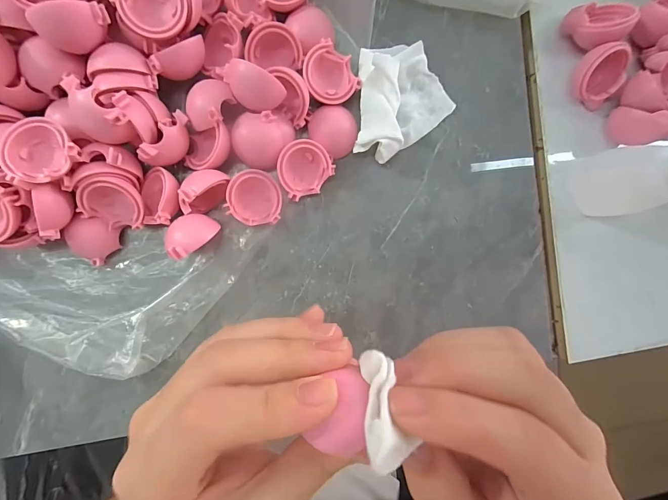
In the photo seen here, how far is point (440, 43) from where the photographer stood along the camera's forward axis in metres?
0.204

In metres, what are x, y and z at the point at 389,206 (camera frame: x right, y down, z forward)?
(0.034, -0.026, 0.205)

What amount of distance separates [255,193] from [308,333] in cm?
9.4

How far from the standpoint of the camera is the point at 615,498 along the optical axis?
110 millimetres

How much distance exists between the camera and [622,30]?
192 mm

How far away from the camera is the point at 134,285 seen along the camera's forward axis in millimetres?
185

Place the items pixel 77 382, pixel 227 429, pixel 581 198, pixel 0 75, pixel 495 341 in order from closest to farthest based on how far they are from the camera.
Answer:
pixel 227 429 → pixel 495 341 → pixel 0 75 → pixel 77 382 → pixel 581 198

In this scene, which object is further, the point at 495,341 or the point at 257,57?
the point at 257,57

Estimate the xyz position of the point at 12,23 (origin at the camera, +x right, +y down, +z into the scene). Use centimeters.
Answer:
(-14.5, -10.2, 15.0)

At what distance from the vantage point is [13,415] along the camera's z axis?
0.598 feet

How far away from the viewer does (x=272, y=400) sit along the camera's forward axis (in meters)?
0.099

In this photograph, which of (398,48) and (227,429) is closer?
(227,429)

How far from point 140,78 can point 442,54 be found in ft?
0.544

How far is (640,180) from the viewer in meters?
0.174

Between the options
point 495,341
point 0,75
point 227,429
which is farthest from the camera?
point 0,75

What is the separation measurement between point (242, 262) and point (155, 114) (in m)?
0.086

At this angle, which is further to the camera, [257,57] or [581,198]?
[581,198]

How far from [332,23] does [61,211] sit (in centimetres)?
17.5

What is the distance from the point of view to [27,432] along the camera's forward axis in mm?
183

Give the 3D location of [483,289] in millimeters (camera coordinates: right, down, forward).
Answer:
(93, 25, 211)

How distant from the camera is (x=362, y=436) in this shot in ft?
0.336

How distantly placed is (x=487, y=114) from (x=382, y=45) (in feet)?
0.249

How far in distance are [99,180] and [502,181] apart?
8.71 inches
